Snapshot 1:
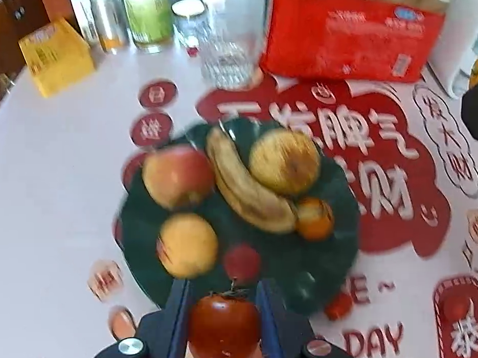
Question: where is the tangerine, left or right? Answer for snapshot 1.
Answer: right

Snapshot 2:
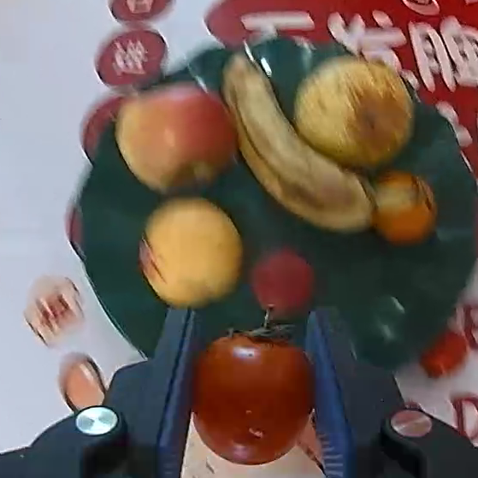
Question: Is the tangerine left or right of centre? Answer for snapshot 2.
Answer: right

